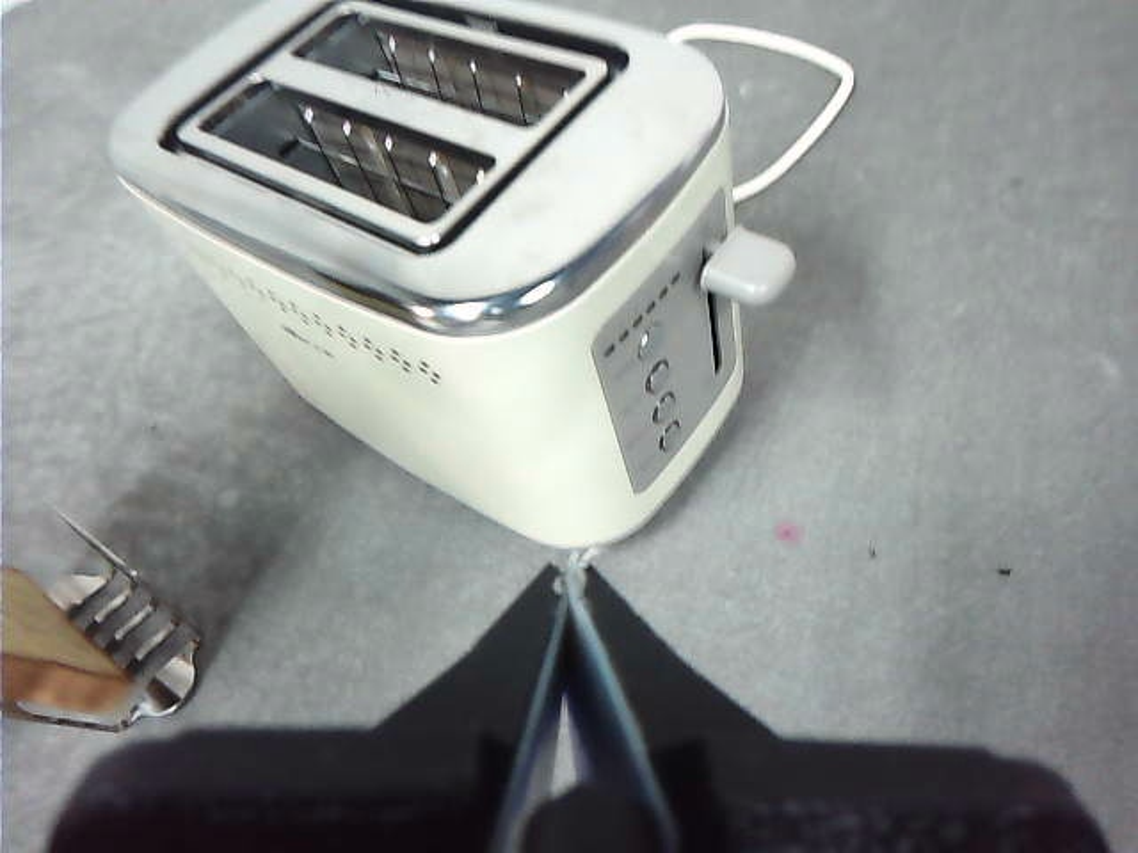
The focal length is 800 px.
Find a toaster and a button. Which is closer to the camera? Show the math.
Toaster: at (459, 214), depth ≈ 26.2 cm
Button: at (658, 374), depth ≈ 30.7 cm
Comparison: 26.2 < 30.7
Answer: toaster
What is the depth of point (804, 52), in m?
0.579
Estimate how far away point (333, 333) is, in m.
0.301
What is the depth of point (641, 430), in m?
0.322
